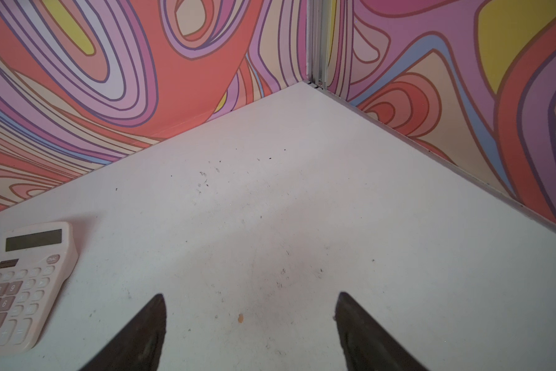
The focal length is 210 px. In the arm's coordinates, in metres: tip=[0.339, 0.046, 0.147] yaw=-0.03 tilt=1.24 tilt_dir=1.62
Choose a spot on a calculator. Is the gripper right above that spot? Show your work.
Calculator: pixel (4, 321)
Spot straight below the gripper: (278, 351)
Offset right in the image ~ -0.325 m
Offset up in the image ~ 0.035 m
Image right, in the arm's axes = (cos(yaw), sin(yaw)) = (cos(-0.03), sin(-0.03)) = (1.000, -0.030)
Image up, in the arm's axes = (-sin(yaw), cos(yaw)) = (0.030, 1.000)
Move = offset right * image right + offset up * image up = -0.325 * (1.000, -0.030) + 0.035 * (0.030, 1.000) = (-0.324, 0.045) m
New position = tip + move = (0.339, 0.046) + (-0.324, 0.045) = (0.015, 0.091) m
Length of the move = sqrt((-0.324)**2 + 0.045**2) = 0.327 m
Lined up (within 0.02 m)? 0.327 >= 0.02, so no
